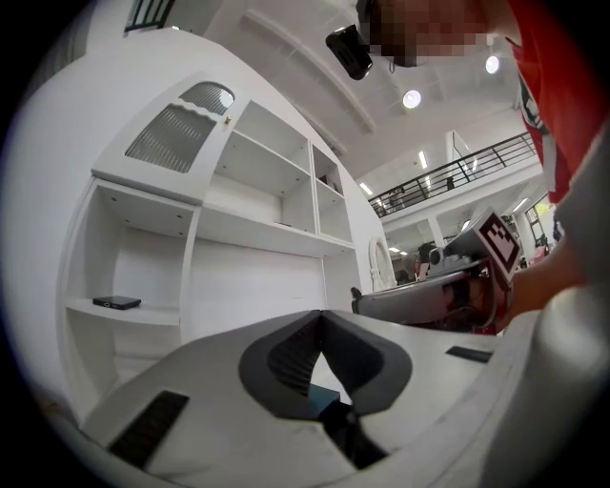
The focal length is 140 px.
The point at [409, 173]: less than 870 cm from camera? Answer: yep
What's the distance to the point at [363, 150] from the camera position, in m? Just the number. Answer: 4.838
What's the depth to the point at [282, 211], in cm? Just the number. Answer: 75.2
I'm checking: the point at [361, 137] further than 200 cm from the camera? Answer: yep
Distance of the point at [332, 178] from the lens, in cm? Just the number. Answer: 89.8
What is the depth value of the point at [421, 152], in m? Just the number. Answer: 4.244
